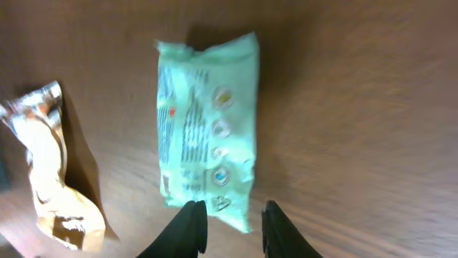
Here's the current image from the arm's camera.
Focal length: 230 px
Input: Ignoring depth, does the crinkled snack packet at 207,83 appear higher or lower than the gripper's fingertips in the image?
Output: In the image, the crinkled snack packet at 207,83 appears higher than the gripper's fingertips.
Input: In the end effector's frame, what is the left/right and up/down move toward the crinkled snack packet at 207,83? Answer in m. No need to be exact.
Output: Move the gripper 0.01 metres left and 0.04 metres up.
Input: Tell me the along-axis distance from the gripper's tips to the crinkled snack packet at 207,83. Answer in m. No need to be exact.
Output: 0.06 metres.
